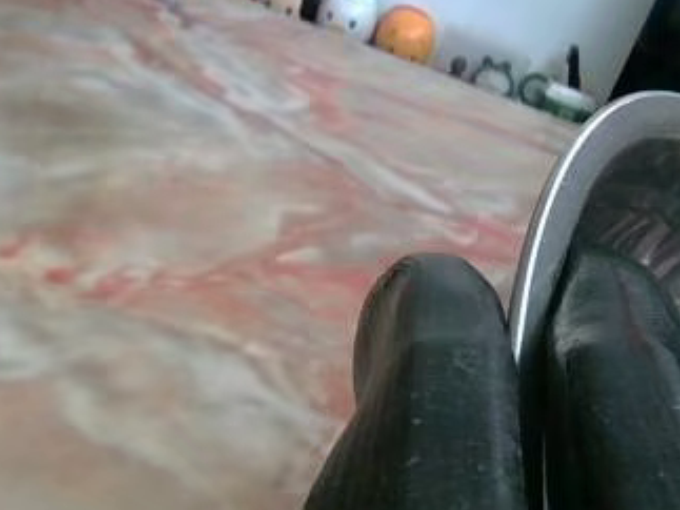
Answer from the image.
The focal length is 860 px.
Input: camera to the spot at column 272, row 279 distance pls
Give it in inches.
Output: Somewhere near 15.7 inches.
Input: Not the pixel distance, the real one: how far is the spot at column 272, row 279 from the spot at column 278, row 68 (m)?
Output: Looks like 0.346 metres.
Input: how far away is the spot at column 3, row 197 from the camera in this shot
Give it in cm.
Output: That's 38.8 centimetres.
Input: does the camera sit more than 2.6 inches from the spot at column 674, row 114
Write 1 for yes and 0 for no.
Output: 1
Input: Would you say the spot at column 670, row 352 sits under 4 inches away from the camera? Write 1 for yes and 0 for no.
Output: 1
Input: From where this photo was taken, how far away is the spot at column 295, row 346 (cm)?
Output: 35.6 centimetres, roughly.
